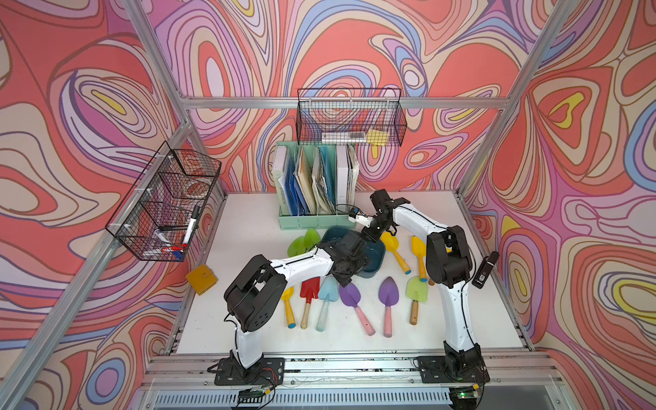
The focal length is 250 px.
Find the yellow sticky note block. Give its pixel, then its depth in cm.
(202, 278), 94.0 cm
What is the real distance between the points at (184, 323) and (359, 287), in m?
0.618
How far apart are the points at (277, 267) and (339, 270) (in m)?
0.214
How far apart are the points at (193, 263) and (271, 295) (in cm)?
70.9
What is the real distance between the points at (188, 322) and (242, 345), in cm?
41.0
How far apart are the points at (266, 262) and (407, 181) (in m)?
0.918
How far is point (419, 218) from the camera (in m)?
0.686
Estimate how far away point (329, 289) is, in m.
0.904
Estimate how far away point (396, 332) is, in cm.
82.6
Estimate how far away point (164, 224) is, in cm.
76.3
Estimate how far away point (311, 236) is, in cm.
105.0
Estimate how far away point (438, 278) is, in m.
0.610
